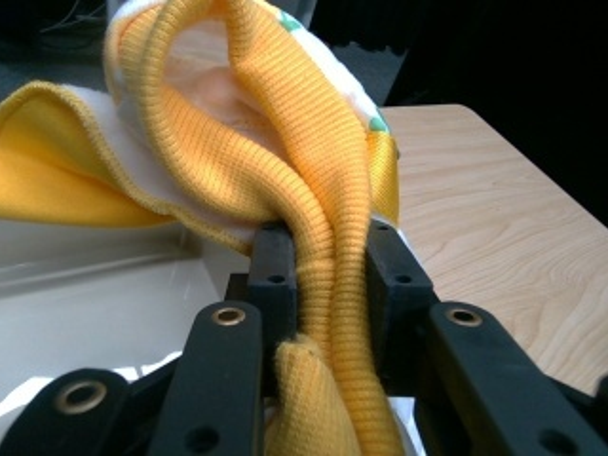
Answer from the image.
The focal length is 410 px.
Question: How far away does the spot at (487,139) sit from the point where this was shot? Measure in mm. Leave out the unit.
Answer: 626

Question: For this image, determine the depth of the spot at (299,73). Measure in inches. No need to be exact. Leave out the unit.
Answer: 4

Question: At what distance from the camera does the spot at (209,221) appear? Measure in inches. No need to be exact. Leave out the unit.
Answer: 4

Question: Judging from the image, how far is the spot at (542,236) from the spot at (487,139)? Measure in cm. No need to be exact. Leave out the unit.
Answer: 19

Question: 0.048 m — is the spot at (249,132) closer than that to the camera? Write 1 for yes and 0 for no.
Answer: 0

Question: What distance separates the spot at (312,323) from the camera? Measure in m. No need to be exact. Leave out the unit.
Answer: 0.09

